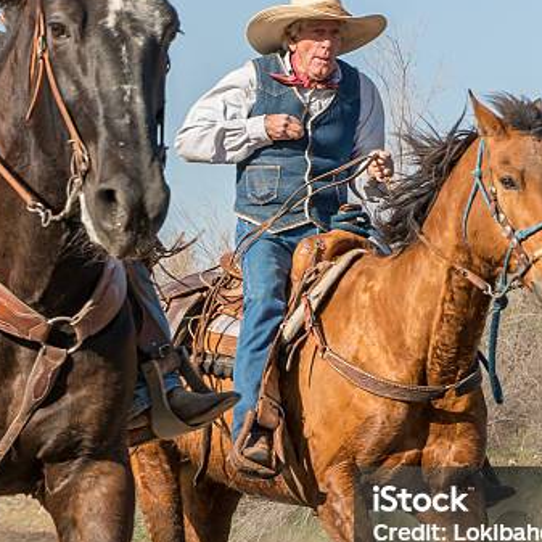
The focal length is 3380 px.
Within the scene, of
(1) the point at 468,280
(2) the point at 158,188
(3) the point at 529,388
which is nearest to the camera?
(2) the point at 158,188

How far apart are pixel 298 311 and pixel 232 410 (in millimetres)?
637

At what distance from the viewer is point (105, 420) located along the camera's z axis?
10.4m

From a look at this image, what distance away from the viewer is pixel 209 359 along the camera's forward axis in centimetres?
1914

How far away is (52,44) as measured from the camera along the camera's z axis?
382 inches

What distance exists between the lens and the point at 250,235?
1876cm

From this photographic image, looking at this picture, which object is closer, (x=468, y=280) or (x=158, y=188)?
(x=158, y=188)

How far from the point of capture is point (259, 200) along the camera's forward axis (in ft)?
62.7

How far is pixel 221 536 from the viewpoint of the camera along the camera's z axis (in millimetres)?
19977

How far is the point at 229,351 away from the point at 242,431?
1.58m

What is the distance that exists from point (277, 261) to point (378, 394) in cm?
191

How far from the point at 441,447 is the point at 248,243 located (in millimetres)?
2318

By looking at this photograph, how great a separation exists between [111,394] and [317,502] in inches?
283

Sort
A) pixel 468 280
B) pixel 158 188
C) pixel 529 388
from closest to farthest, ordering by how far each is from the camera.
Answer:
pixel 158 188
pixel 468 280
pixel 529 388

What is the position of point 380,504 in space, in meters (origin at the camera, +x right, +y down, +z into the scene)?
(0.57, 1.20, 17.46)

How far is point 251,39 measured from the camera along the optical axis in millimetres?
19154

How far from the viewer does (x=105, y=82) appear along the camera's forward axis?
927 centimetres

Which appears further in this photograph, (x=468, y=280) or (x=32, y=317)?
(x=468, y=280)

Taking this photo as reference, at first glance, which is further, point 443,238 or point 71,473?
point 443,238

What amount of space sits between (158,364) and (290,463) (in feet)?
18.8

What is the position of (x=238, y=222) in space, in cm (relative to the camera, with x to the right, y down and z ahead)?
(-19, -28, 1950)

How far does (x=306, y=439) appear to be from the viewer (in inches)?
692

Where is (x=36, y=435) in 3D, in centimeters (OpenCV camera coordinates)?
(-71, 50, 1027)
